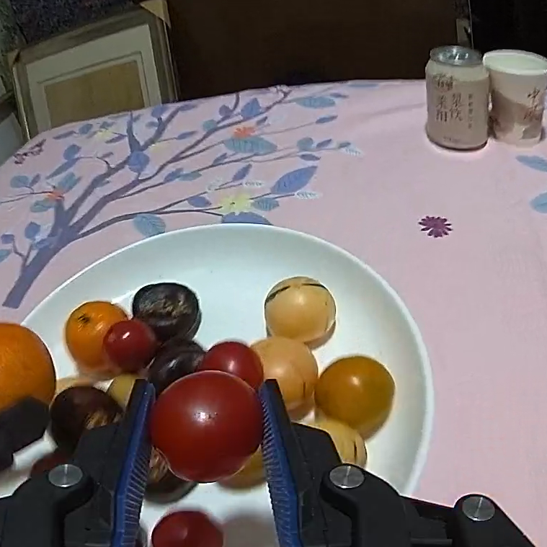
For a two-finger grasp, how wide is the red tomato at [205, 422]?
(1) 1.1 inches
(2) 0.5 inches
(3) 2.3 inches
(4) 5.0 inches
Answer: (1) 1.1 inches
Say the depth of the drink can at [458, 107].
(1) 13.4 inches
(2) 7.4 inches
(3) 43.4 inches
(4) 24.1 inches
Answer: (1) 13.4 inches
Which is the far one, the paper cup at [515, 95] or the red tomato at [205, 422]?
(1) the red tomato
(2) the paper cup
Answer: (2) the paper cup
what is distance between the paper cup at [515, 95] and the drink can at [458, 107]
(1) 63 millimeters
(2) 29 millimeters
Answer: (1) 63 millimeters
